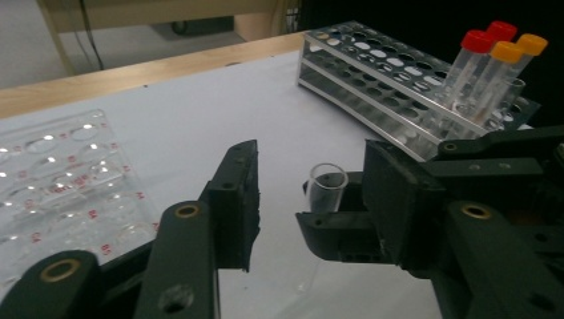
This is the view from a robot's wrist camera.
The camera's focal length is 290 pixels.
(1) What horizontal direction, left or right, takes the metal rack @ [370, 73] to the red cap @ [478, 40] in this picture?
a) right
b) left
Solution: a) right
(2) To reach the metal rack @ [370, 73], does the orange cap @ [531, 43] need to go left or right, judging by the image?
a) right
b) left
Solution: b) left
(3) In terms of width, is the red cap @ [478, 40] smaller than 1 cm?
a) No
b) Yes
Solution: a) No
